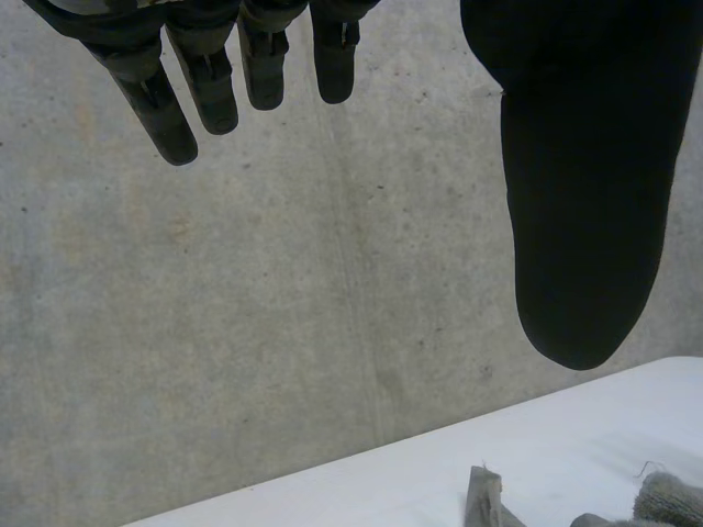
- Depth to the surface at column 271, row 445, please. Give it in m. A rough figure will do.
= 0.67
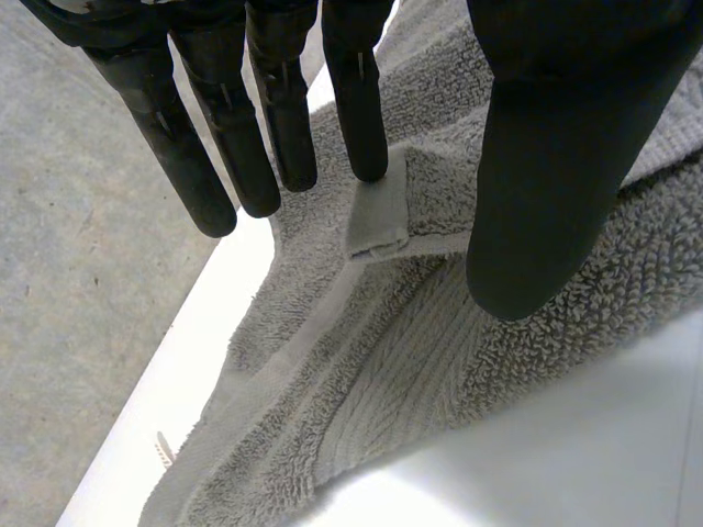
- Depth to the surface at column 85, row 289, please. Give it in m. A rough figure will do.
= 0.50
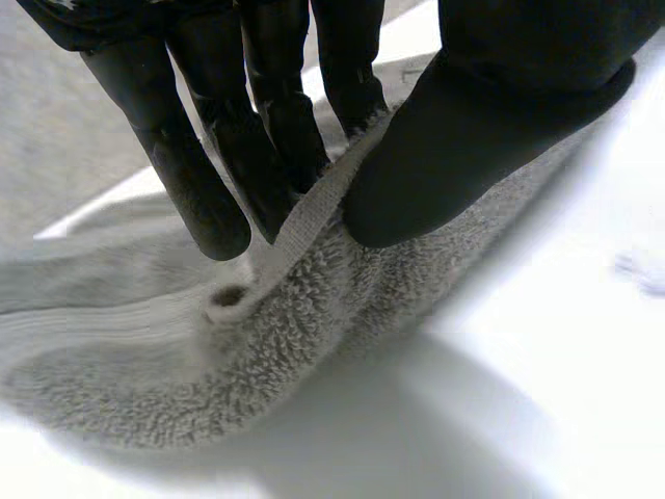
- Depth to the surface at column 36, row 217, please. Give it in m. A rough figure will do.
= 0.60
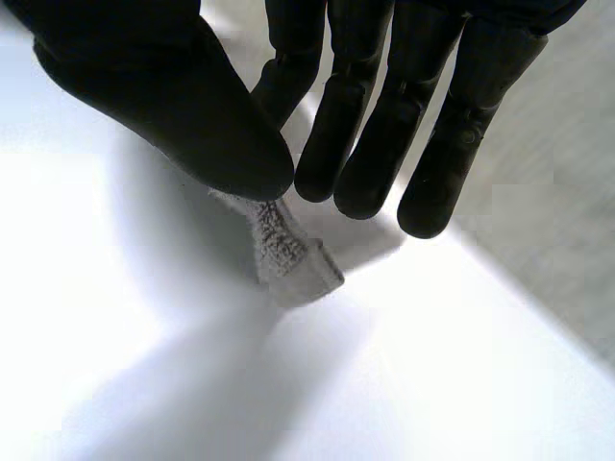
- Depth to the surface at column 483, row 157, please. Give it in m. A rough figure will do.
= 0.57
